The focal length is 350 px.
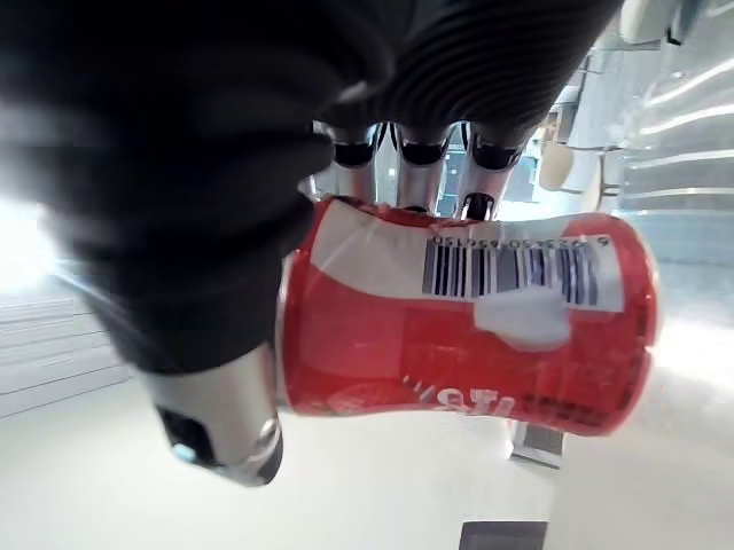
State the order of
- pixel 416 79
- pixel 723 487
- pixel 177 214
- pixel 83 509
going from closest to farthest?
pixel 177 214 < pixel 416 79 < pixel 723 487 < pixel 83 509

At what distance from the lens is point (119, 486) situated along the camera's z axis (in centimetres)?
128.4

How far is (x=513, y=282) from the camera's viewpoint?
0.087 metres

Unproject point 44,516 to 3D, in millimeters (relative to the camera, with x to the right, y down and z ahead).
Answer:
(-1038, 759, 1118)

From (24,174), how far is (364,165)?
103 millimetres

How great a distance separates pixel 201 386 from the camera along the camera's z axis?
2.55 inches

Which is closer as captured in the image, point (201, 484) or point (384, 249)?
point (384, 249)

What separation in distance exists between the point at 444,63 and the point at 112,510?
64.56 inches

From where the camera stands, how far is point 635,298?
0.080m

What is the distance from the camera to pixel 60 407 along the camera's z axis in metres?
1.597

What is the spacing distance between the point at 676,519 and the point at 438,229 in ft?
1.133

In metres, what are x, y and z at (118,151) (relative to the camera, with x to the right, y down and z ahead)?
(-0.030, -0.017, 0.043)

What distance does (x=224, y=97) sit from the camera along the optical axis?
4.3 cm

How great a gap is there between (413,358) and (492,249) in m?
0.036

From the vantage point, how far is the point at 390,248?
0.092m

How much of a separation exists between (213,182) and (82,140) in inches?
0.60

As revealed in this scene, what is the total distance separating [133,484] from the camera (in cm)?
130.6

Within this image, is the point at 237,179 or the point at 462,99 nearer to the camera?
the point at 237,179

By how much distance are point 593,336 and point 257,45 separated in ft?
0.292

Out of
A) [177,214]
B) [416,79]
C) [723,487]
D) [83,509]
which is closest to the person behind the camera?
[177,214]

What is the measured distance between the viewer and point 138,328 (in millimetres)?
56

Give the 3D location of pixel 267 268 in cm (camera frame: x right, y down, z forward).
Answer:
(-1.6, -0.3, 6.0)

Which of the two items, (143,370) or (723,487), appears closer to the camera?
(143,370)
